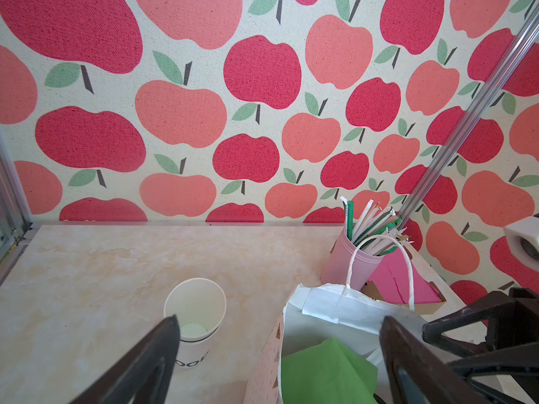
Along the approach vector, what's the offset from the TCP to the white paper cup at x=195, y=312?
About 8.3in.

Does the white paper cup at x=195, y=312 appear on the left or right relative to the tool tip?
Left.

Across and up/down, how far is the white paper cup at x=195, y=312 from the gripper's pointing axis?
5.9in to the left, 10.4in down.

